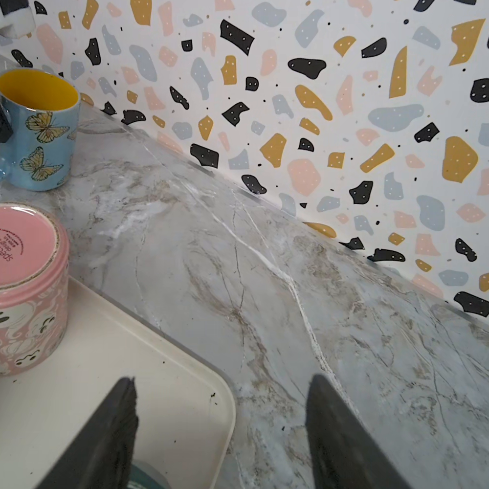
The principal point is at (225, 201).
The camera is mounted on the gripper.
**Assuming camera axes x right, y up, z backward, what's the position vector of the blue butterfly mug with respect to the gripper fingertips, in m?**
(-0.225, 0.175, -0.312)

